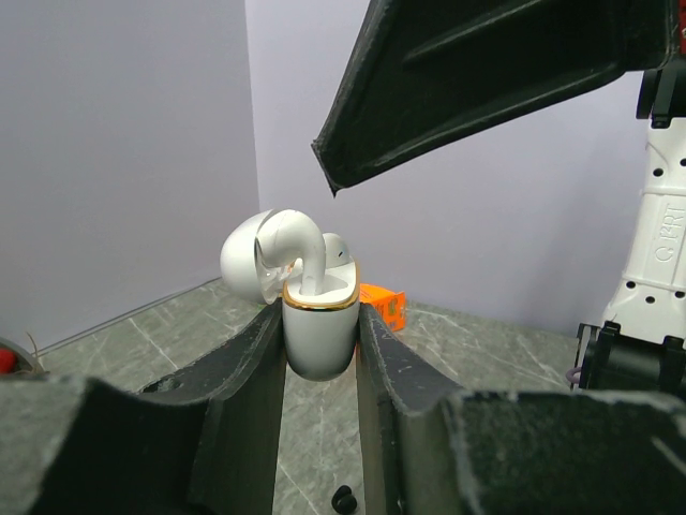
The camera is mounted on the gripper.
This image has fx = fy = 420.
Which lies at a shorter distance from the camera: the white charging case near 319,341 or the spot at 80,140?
white charging case near 319,341
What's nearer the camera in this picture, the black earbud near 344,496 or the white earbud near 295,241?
white earbud
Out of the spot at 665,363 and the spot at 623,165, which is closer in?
spot at 665,363
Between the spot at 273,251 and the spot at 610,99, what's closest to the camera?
spot at 273,251
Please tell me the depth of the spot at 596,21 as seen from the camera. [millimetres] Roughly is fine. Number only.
103
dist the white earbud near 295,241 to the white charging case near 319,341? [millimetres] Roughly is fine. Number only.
29
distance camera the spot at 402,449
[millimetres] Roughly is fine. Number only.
51
